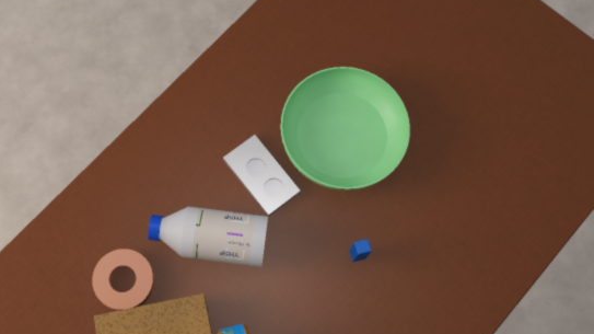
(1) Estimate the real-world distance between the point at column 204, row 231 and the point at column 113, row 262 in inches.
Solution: 5 inches.
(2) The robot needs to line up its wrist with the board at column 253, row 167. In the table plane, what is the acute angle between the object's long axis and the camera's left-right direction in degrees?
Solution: 52 degrees.
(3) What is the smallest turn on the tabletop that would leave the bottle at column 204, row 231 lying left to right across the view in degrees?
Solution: 6 degrees.
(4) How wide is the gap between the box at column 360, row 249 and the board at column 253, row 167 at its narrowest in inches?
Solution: 4 inches.
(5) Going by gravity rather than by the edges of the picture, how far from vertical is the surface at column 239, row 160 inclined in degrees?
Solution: 90 degrees.
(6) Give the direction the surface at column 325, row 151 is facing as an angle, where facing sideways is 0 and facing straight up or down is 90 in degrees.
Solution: 90 degrees.
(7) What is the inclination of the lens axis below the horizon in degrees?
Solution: 73 degrees.
